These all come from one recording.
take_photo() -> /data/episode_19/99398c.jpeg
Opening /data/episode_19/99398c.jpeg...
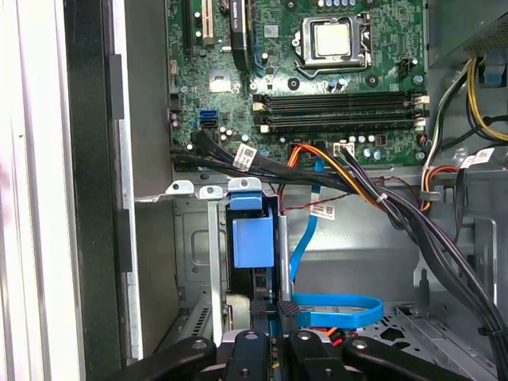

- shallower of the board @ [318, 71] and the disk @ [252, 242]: disk
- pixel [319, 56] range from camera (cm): 29.6
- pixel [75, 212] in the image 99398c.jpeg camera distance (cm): 15.2
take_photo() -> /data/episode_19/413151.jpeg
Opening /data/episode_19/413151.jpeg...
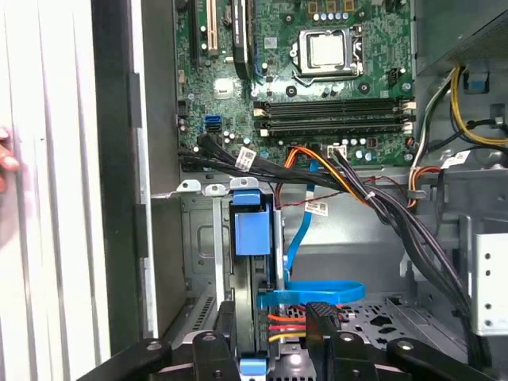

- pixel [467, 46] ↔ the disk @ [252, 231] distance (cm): 24.7
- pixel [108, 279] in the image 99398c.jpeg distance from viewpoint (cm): 15.2
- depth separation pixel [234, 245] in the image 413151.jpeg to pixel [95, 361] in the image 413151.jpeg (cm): 16.9
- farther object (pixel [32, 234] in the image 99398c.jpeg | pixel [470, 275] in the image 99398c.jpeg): pixel [32, 234] in the image 99398c.jpeg
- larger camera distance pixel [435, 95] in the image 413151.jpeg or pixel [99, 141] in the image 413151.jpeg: pixel [435, 95] in the image 413151.jpeg
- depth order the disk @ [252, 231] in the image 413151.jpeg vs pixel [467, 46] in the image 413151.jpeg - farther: pixel [467, 46] in the image 413151.jpeg
